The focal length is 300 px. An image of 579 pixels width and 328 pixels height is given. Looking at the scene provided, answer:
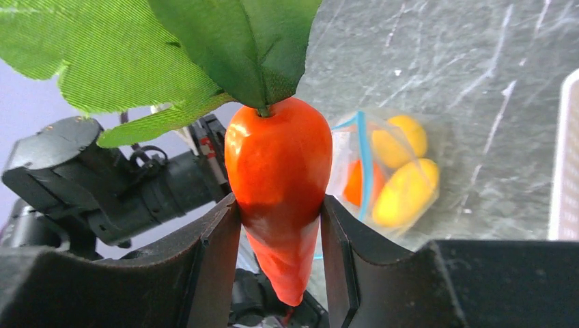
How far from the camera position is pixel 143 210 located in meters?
0.263

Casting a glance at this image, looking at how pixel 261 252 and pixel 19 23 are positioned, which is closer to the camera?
pixel 19 23

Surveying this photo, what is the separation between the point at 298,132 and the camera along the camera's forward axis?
0.345 ft

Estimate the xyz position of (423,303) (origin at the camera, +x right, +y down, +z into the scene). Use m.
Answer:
(0.018, 0.019, 0.040)

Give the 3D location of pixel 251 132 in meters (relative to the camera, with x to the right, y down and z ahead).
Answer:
(-0.015, -0.010, 0.103)

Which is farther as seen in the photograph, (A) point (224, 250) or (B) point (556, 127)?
(B) point (556, 127)

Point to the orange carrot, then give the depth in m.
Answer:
[276,178], 0.108 m

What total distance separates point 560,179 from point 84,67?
0.343m

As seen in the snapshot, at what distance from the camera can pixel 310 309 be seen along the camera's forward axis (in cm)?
53.3

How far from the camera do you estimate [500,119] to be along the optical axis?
377 mm

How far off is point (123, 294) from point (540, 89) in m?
0.456

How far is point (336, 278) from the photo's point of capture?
94mm

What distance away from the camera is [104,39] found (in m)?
0.072

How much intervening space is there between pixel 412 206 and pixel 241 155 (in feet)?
1.125

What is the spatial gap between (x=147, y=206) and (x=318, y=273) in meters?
0.376

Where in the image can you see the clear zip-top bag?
[382,171]

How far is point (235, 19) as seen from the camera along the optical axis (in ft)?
0.258

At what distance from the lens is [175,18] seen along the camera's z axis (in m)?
0.073

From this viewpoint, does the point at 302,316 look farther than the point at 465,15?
Yes
